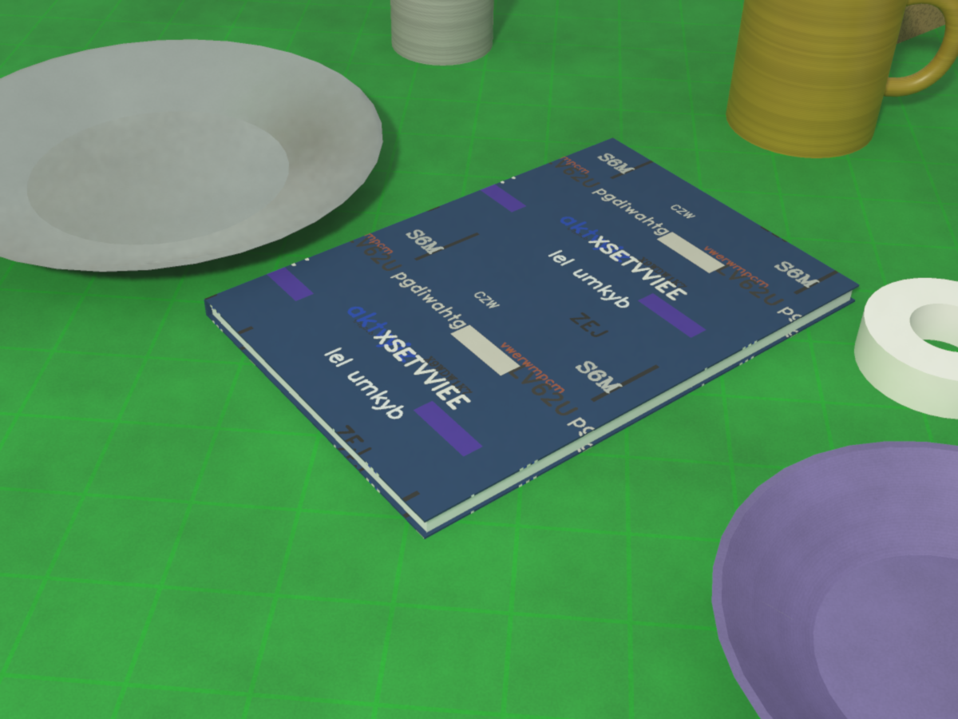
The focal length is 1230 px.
The range from the camera to the book located at <521, 324> is 20.0 inches.
The 3D distance between the book located at <521, 324> and the plate located at <174, 152> comes to 8.8 inches.
The additional distance from the camera to the plate located at <174, 152>, beyond point <555, 659>, is 9.0 inches.
The distance of point <599, 339> from point <555, 659> is about 6.1 inches.
The distance from point <78, 239> to point <950, 663> is 15.7 inches.
